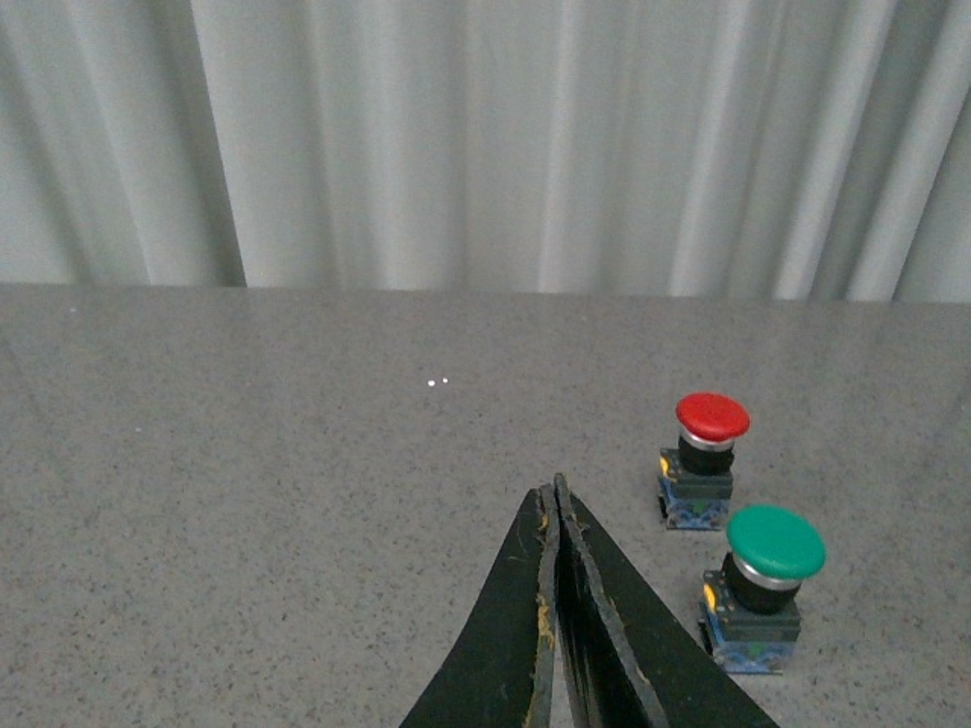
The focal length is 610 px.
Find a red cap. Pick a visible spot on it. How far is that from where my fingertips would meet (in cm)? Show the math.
Where the fingertips would meet: at (546, 482), depth ~ 10.2 cm
Red cap: at (709, 416), depth ~ 32.7 cm
Forward = object depth - fingertip depth = 32.7 - 10.2 = 22.5 cm
Right of the fingertips ~ 11.1 cm
Down from the fingertips ~ 0.5 cm
Straight-line distance = sqrt(forward**2 + right**2 + down**2) = sqrt(22.5**2 + 11.1**2 + 0.5**2) = 25.1 cm
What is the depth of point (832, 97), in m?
0.544
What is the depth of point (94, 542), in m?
0.345
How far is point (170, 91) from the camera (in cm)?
57.9
